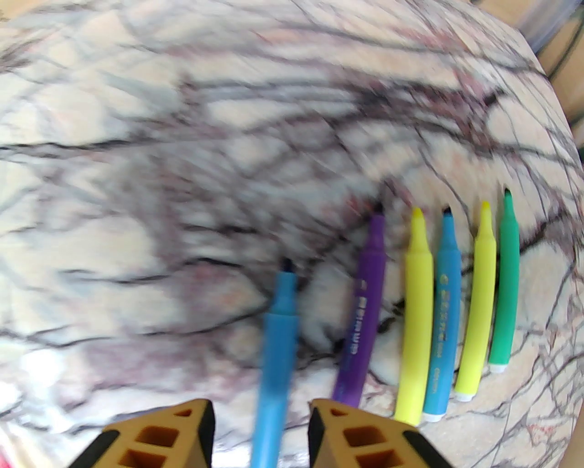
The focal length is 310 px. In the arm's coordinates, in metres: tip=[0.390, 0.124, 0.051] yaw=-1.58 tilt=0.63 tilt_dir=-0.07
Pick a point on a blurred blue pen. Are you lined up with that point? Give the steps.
Blurred blue pen: pixel (279, 338)
Where the gripper would land if it went straight down: (264, 359)
Gap right in the image ≈ 0.007 m
Gap up in the image ≈ 0.009 m
Image right, in the arm's axes = (cos(yaw), sin(yaw)) = (cos(-1.58), sin(-1.58)) = (-0.009, -1.000)
Image up, in the arm's axes = (-sin(yaw), cos(yaw)) = (1.000, -0.009)
Move = gap right · image right + gap up · image up = 0.007 · (-0.009, -1.000) + 0.009 · (1.000, -0.009) = (0.009, -0.007) m
New position = tip + move = (0.390, 0.124) + (0.009, -0.007) = (0.399, 0.117) m
Length of the move = √(0.009² + (-0.007)²) = 0.011 m
Lined up (within 0.02 m)? 0.011 < 0.02, so yes
